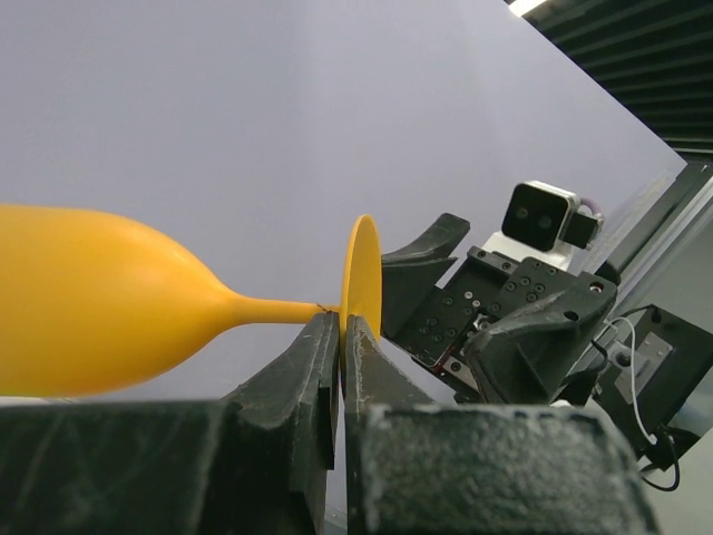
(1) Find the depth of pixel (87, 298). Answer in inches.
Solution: 4.9 in
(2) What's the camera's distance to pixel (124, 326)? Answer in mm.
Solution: 129 mm
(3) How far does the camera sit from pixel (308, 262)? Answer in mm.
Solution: 767 mm
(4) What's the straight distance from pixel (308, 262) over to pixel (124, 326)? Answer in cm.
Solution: 63.9 cm
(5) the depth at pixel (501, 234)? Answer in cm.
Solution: 32.2 cm
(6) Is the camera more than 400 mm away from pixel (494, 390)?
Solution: nope
